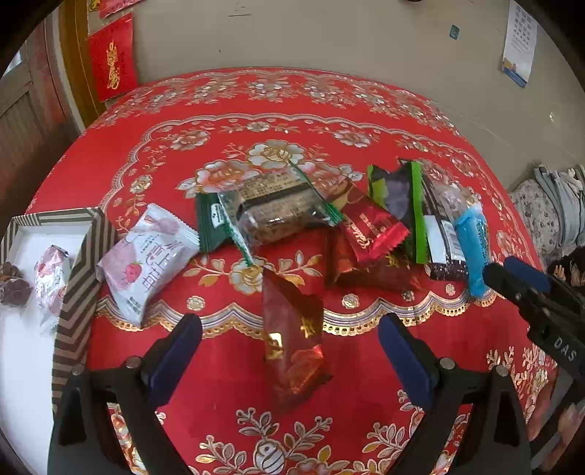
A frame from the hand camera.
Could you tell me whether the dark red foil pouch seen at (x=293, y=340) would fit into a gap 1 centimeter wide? no
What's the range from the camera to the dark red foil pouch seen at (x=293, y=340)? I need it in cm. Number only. 9.4
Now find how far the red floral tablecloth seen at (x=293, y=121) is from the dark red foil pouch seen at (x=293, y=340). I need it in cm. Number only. 27.0
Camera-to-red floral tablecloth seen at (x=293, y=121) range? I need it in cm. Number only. 26.1
